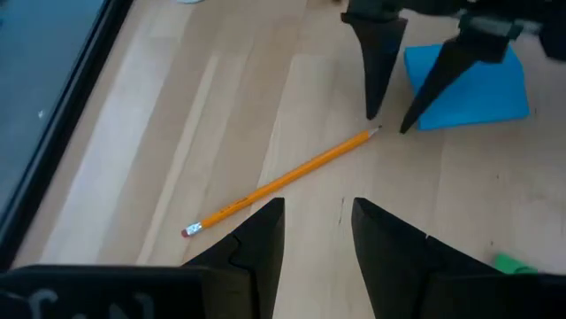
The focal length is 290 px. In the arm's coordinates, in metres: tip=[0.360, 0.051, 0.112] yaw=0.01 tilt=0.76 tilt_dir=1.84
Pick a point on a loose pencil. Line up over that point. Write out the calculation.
Loose pencil: at (281, 185)
Spot straight below the gripper: (337, 244)
Gap right in the picture ≈ -0.043 m
Gap up in the picture ≈ 0.048 m
Picture right, in the arm's axes = (cos(yaw), sin(yaw)) = (cos(0.01), sin(0.01)) = (1.000, 0.010)
Picture up, in the arm's axes = (-sin(yaw), cos(yaw)) = (-0.010, 1.000)
Move = gap right · picture right + gap up · picture up = -0.043 · (1.000, 0.010) + 0.048 · (-0.010, 1.000) = (-0.043, 0.048) m
Target = tip + move = (0.360, 0.051) + (-0.043, 0.048) = (0.317, 0.099) m
Length of the move = √((-0.043)² + 0.048²) = 0.064 m
Lined up before moving (within 0.02 m)? 0.064 ≥ 0.02, so no
